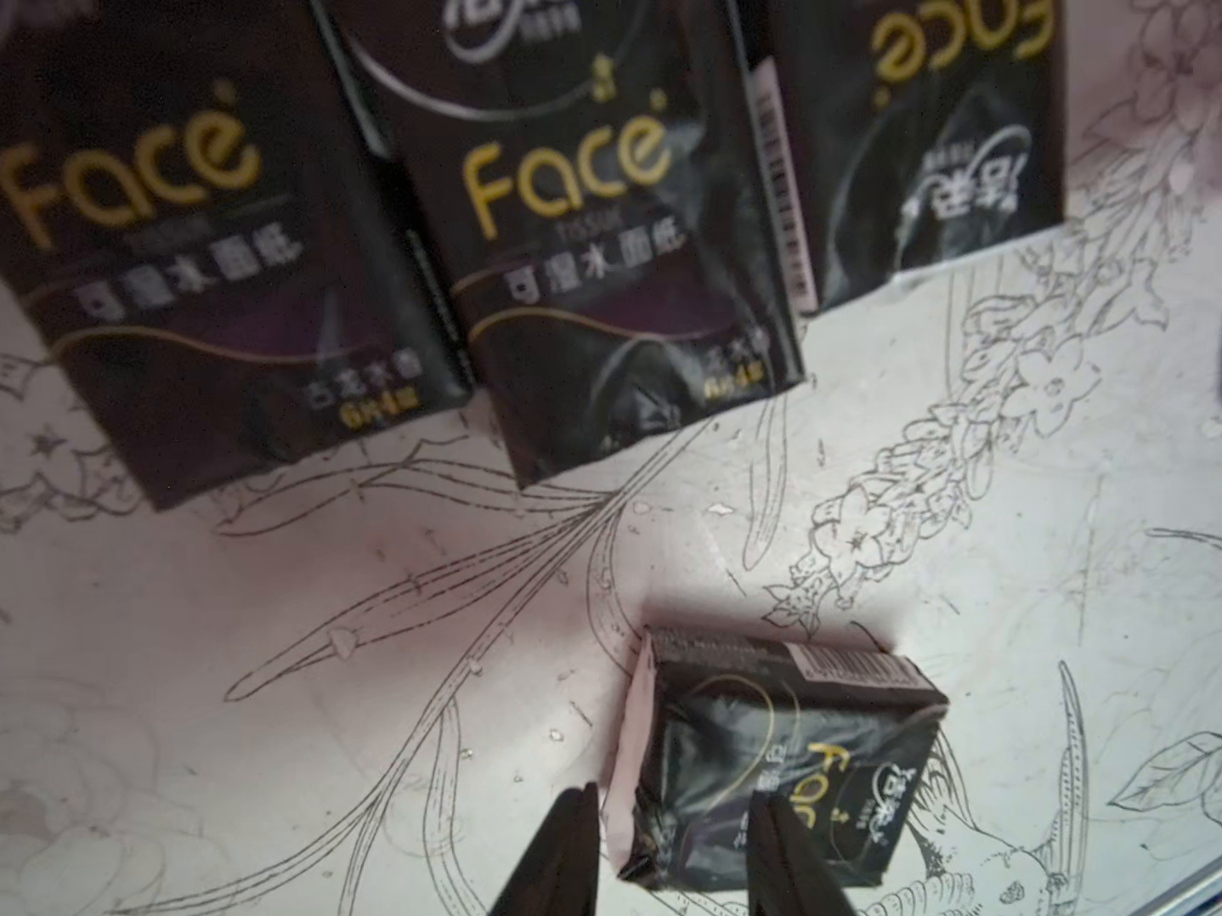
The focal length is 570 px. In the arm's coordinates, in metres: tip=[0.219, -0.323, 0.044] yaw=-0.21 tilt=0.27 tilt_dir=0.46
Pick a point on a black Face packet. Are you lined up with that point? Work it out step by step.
Black Face packet: at (564, 111)
Spot straight below the gripper: (664, 770)
Gap right in the image ~ -0.012 m
Gap up in the image ~ 0.098 m
Image right, in the arm's axes = (cos(yaw), sin(yaw)) = (cos(-0.21), sin(-0.21)) = (0.978, -0.208)
Image up, in the arm's axes = (-sin(yaw), cos(yaw)) = (0.208, 0.978)
Move = gap right * image right + gap up * image up = -0.012 * (0.978, -0.208) + 0.098 * (0.208, 0.978) = (0.009, 0.098) m
Goal = tip + move = (0.219, -0.323) + (0.009, 0.098) = (0.228, -0.225) m
Length of the move = sqrt(0.009**2 + 0.098**2) = 0.098 m
Lined up (within 0.02 m)? 0.098 >= 0.02, so no
